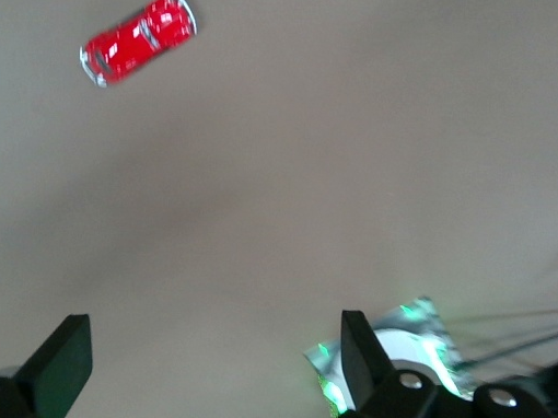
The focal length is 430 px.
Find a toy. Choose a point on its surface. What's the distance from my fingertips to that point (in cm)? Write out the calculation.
Where the fingertips would meet: pixel (218, 320), depth: about 16.4 cm
Toy: pixel (138, 39), depth: about 40.5 cm
Forward = object depth - fingertip depth = 40.5 - 16.4 = 24.1 cm
Right of the fingertips: about -9.2 cm
Down from the fingertips: about -17.7 cm
Total distance = sqrt(forward^2 + right^2 + down^2) = sqrt(24.1^2 + (-9.2)^2 + (-17.7)^2) = 31.3 cm
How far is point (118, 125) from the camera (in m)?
0.45
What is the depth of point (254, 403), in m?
0.65
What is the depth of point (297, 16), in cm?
42.0
